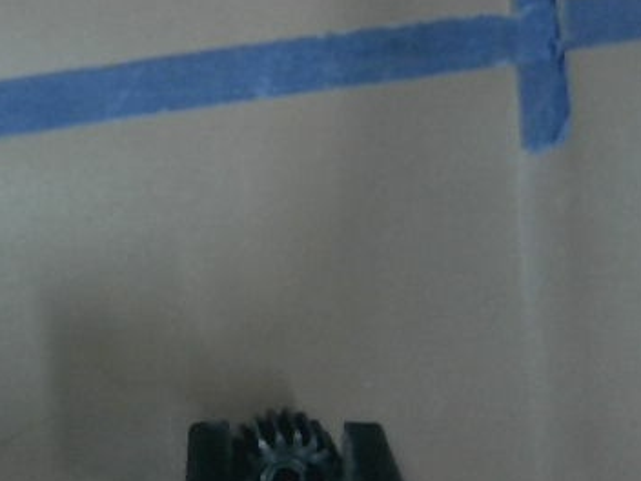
How far apart are the spot at pixel column 503, row 81 and the spot at pixel column 264, row 480 in real space, point to point?
1) 8.4 cm
2) 5.5 cm

1

depth check: the spot at pixel column 59, row 150 vs the spot at pixel column 569, row 277, which is farther
1) the spot at pixel column 569, row 277
2) the spot at pixel column 59, row 150

1

Looking at this photo, is the spot at pixel column 503, row 81 or the spot at pixel column 264, row 480 farther from where the picture was taken?
1) the spot at pixel column 503, row 81
2) the spot at pixel column 264, row 480

1

Camera distance of the spot at pixel column 239, row 219?
1) 23.5 cm
2) 15.7 cm

2

Work out how far the spot at pixel column 523, row 148 is from the camera's viewpoint.
1) 16.5 cm
2) 23.3 cm
3) 11.8 cm

1

i need the depth for the spot at pixel column 541, row 310
1) 8.6 cm
2) 17.4 cm

2

Could you work out the distance between the spot at pixel column 239, row 219 and the spot at pixel column 59, row 150?
1) 3.5 cm
2) 7.1 cm

1

